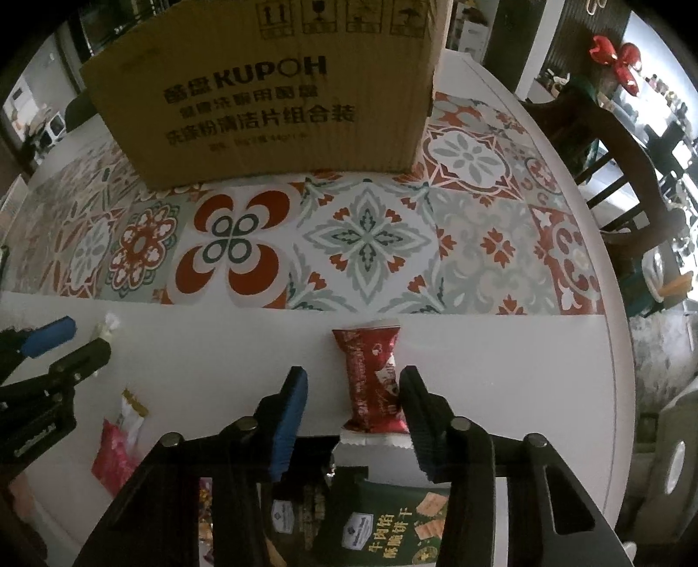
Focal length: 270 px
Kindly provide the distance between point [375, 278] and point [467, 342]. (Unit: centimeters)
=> about 6.5 cm
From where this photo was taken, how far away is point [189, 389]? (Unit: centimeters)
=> about 12.9 cm
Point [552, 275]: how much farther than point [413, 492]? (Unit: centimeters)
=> about 6.3 cm
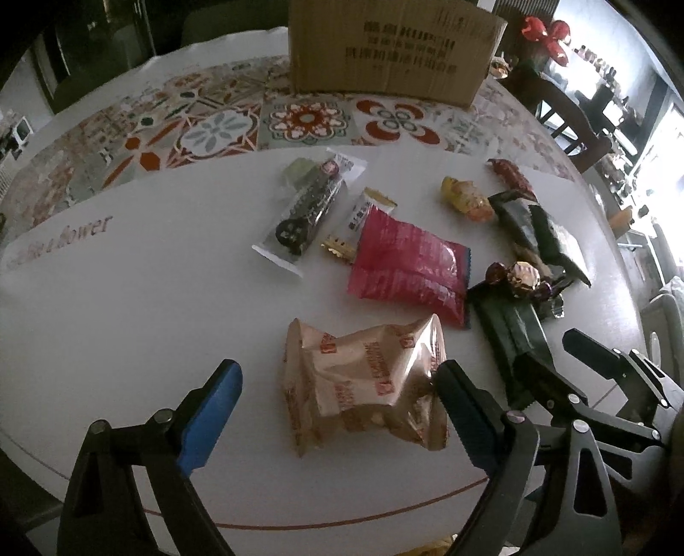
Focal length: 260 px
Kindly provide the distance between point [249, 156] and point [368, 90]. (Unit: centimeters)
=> about 16.7 cm
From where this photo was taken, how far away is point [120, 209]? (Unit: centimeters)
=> about 16.2 cm
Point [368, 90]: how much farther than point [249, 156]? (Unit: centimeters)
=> about 4.9 cm
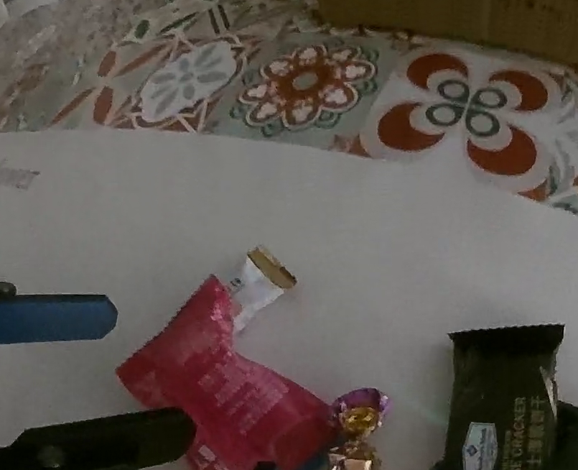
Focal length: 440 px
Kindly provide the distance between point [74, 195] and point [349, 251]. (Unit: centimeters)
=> about 18.6 cm
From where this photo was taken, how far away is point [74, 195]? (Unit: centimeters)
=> about 26.3 cm
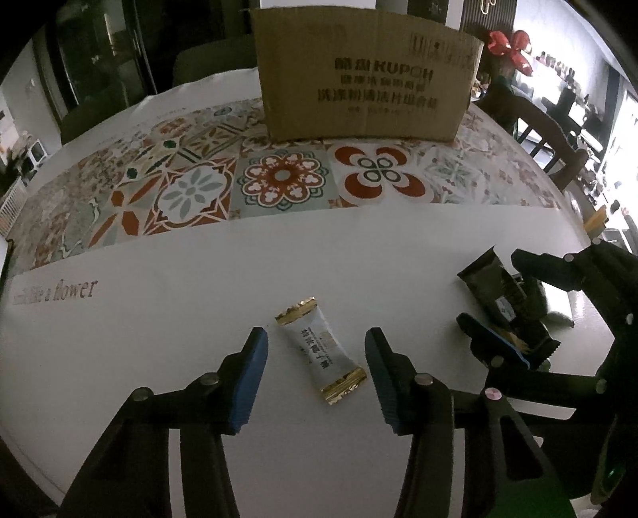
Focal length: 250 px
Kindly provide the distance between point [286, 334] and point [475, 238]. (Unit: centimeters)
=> about 16.9 cm
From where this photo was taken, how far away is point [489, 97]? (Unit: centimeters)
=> about 42.8 cm
